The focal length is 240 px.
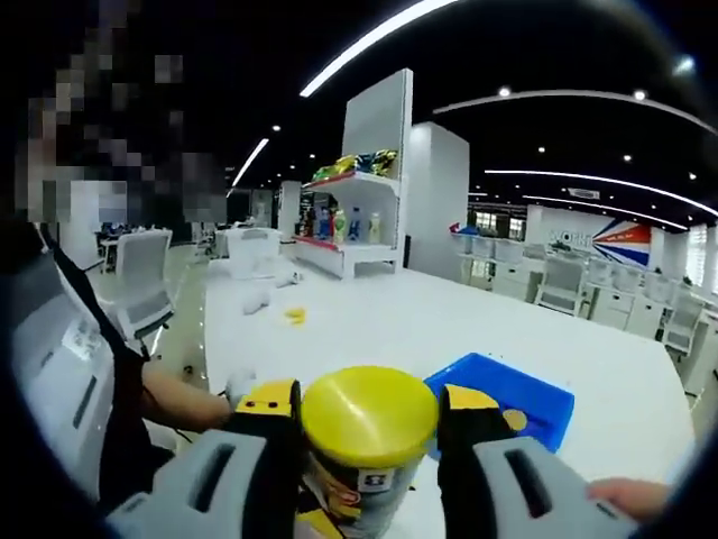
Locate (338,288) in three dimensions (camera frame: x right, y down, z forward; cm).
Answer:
(-14.3, 7.7, 103.9)

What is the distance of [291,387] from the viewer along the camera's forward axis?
0.09 m

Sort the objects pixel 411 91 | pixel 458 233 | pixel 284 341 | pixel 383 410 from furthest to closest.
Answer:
pixel 458 233 > pixel 411 91 > pixel 284 341 > pixel 383 410

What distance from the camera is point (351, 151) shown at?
5.329ft

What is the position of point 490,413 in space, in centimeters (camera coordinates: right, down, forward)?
(4.6, 5.5, 7.0)

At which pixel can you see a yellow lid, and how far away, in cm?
[367,416], 8.3 cm

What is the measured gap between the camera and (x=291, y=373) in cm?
42.9

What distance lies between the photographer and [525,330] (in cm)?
65.0

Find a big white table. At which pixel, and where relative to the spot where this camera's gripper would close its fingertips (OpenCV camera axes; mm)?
(471, 326), offset (315, 124, 575)

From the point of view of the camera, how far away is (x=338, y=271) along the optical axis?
3.944 ft

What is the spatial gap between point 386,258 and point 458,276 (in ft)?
7.02

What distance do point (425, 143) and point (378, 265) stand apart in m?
2.12

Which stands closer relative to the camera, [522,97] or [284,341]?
[284,341]

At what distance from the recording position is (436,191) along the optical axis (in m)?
2.92

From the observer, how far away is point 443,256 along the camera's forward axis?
9.948ft

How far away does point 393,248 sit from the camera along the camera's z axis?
1327 mm

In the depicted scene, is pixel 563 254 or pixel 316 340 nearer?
pixel 316 340

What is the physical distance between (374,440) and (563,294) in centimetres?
244.8

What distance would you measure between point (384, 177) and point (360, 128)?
0.65 m
